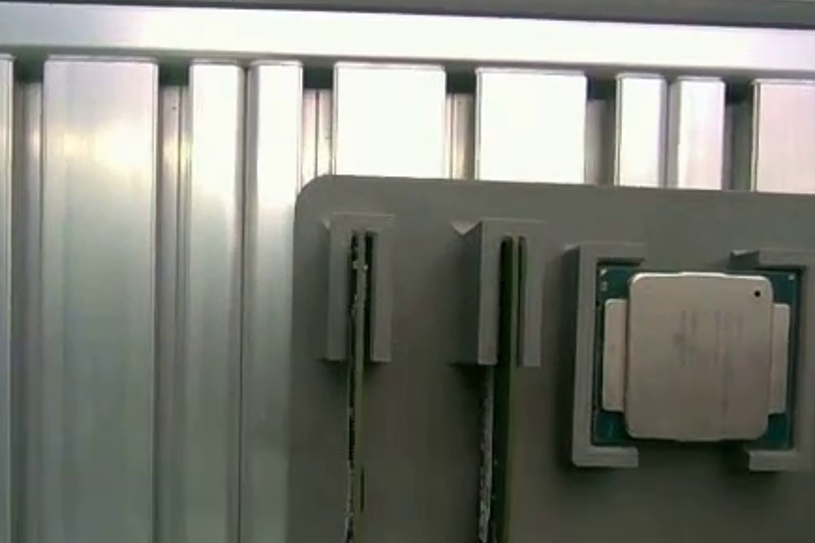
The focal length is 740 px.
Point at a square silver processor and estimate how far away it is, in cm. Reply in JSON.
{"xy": [697, 327], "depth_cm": 18.9}
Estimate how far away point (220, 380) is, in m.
0.21
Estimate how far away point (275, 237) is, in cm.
20.5
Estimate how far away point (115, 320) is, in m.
0.20
